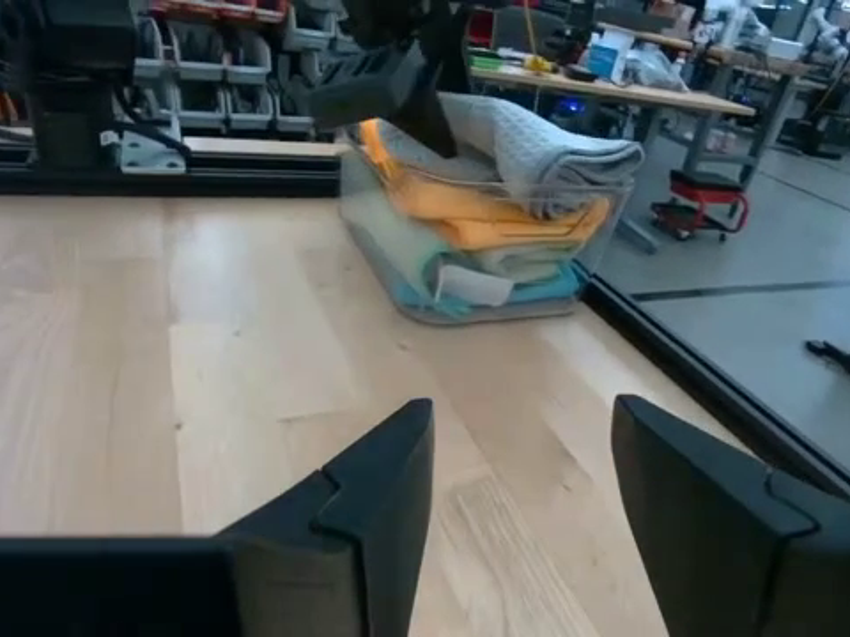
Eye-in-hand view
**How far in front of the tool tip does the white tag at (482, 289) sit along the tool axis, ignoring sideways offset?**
27.4 centimetres from the fingertips.

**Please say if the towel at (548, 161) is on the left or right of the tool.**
Right, no doubt.

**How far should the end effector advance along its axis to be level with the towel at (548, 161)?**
Around 24.8 centimetres to go.

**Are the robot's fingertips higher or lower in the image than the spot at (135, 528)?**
In the image, the robot's fingertips appear higher than the spot at (135, 528).

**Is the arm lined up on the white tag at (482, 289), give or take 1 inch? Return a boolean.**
false

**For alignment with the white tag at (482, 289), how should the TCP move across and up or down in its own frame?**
The gripper should go 0.1 centimetres to the left and 6.0 centimetres down.

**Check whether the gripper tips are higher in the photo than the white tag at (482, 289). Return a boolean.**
False.

